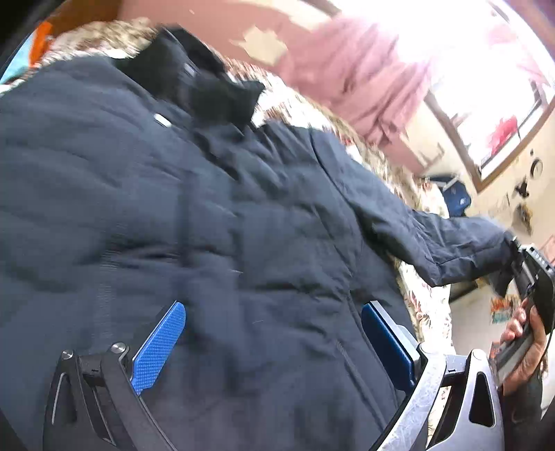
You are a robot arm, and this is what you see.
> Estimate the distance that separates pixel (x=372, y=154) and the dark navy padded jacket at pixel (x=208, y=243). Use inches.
34.9 inches
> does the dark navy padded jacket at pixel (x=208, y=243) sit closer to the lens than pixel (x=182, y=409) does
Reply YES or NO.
NO
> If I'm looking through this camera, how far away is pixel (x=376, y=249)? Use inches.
8.9 inches
